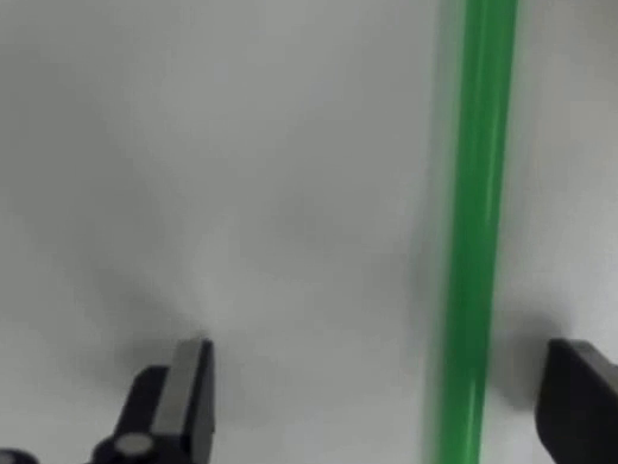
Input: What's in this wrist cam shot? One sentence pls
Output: A shiny green straw-like tube lies on a plain grey surface, with black gripper fingers at the lower left and lower right.
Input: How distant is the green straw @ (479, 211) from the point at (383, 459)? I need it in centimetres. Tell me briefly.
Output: The distance of the point at (383, 459) from the green straw @ (479, 211) is about 5.5 cm.
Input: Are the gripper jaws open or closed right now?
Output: The jaws are open.
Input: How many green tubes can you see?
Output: Just one.
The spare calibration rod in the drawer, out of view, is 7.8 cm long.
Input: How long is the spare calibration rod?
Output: The spare calibration rod is 7.8 cm long.
